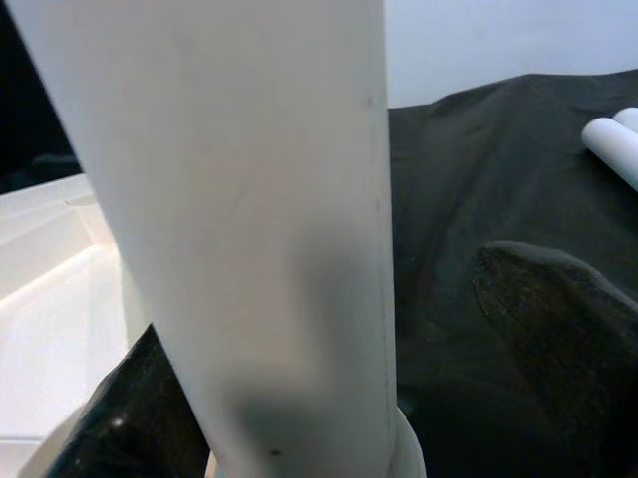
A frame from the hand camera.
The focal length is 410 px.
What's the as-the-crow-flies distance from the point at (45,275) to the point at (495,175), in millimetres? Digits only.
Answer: 387
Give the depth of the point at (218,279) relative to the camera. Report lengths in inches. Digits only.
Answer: 2.0
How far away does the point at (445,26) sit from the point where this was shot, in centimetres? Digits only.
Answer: 44.2
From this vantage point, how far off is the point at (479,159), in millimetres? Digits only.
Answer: 403
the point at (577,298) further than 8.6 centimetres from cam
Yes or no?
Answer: No.
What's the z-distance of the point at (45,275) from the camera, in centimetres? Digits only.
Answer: 29.2
